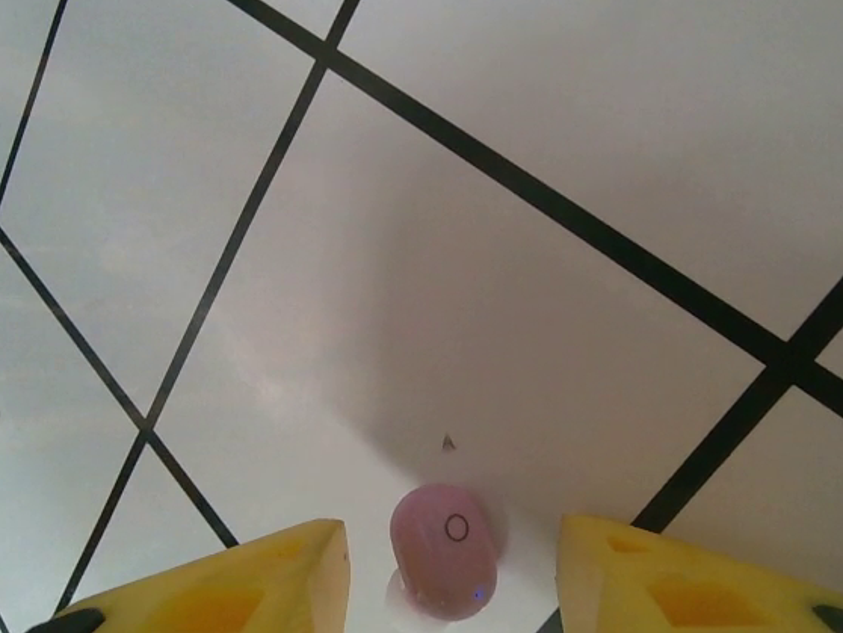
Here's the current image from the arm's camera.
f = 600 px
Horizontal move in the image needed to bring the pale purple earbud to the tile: right.
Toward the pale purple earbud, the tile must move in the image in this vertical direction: down.
